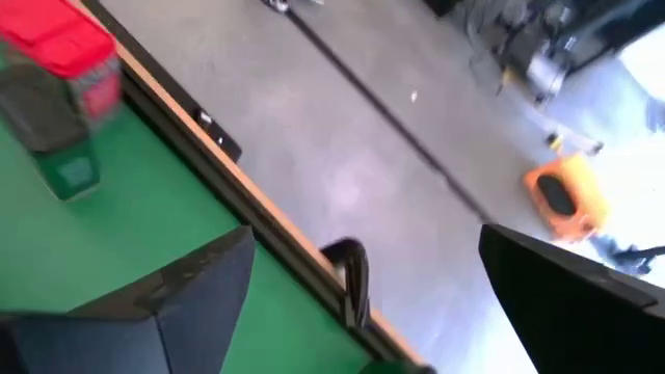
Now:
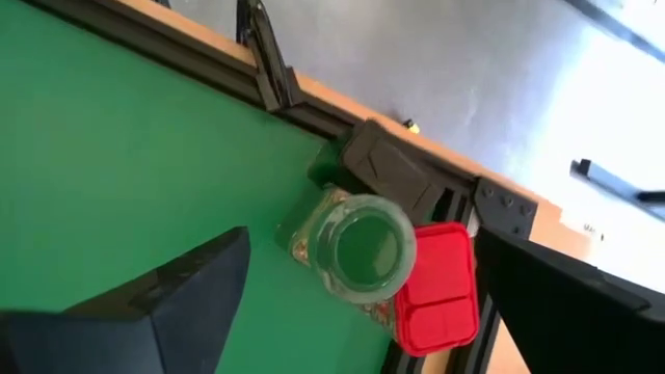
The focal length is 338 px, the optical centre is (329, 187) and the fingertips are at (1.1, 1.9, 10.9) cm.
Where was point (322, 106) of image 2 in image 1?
[380, 333]
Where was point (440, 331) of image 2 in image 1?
out of view
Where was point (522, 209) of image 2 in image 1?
out of view
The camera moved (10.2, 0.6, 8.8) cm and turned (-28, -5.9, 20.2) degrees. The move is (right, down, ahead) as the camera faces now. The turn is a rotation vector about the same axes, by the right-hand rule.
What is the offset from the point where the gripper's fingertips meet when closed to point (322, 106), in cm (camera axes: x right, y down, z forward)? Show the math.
Same point in image 1: (380, 333)
Lens distortion: small
With the camera's turn undone = (380, 333) rotated by (28, 5.9, -20.2) degrees = (429, 133)
Shift in x = 429 − 322 = 107 px
Pixels from centre = 429 − 329 = 100 px
Depth = (focal length × move right − pixels from centre × move ahead) ÷ shift = (338 × 10.2 − 100 × 8.8) ÷ 107 = (3447.6 − 880) ÷ 107 = 2567.6 ÷ 107 = 24.0 cm
Right of the camera = (x − centre x) × depth ÷ focal length = (322 − 329) × 24.0 ÷ 338 = -0.5 cm
Down from the camera = (y − centre y) × depth ÷ focal length = (106 − 187) × 24.0 ÷ 338 = -5.8 cm
From the fingertips = (right, down, depth) − fingertips = (-0.5, -5.8, 24.0) − (1.1, 1.9, 10.9) = (-1.6, -7.7, 13.1) cm
Between the fingers? no
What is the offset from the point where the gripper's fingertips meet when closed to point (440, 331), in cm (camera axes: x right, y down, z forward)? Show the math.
Same point in image 1: out of view, so can't triangulate
Depth ≈ 19.3 cm
Right of the camera = (x − centre x) × depth ÷ focal length = (440 − 329) × 19.3 ÷ 338 = 6.3 cm
Down from the camera = (y − centre y) × depth ÷ focal length = (331 − 187) × 19.3 ÷ 338 = 8.2 cm
From the fingertips = (right, down, depth) − fingertips = (6.3, 8.2, 19.3) − (1.1, 1.9, 10.9) = (5.2, 6.3, 8.4) cm
Between the fingers? no
